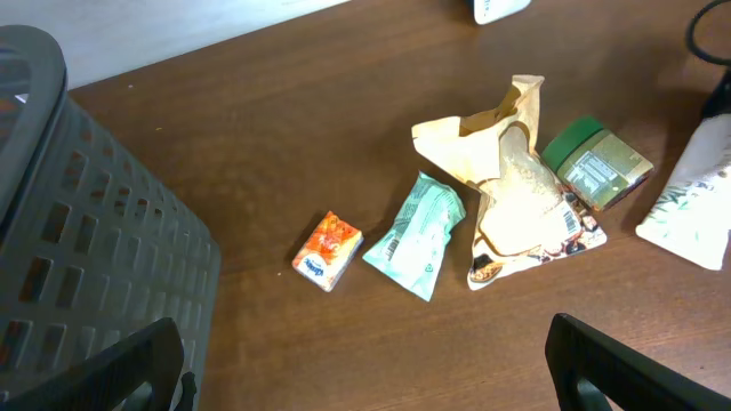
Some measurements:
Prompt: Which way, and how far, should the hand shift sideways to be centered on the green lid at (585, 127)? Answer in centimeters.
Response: About 22.2 cm to the right.

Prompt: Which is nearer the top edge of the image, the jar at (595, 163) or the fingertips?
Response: The jar at (595, 163) is closer to the top edge than the fingertips.

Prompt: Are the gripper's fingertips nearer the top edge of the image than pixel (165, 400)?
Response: Yes.

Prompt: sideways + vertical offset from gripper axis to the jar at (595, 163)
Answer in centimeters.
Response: It's 22.4 cm to the right and 4.9 cm down.

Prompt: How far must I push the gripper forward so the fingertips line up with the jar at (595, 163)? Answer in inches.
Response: The jar at (595, 163): 10.6 in.

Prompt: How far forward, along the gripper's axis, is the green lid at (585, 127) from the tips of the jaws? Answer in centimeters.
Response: That'd be 30.1 cm.

